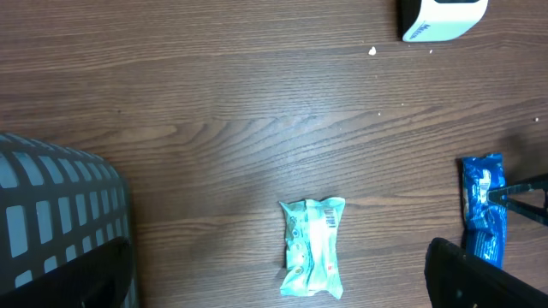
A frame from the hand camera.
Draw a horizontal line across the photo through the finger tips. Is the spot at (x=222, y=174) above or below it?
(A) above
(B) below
A
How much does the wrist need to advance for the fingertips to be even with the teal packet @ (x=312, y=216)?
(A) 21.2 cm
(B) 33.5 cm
A
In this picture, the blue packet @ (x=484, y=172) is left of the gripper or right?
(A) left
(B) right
B
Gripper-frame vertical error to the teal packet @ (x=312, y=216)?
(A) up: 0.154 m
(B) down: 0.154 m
B
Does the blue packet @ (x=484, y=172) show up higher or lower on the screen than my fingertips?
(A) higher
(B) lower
A
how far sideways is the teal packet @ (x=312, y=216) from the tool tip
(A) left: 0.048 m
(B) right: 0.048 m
B
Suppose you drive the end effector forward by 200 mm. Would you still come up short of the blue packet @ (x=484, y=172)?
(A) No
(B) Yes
B
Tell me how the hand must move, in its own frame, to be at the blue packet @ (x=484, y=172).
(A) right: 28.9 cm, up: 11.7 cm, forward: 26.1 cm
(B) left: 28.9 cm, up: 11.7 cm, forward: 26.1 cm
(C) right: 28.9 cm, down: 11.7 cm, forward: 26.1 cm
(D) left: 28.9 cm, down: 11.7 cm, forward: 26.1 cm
C
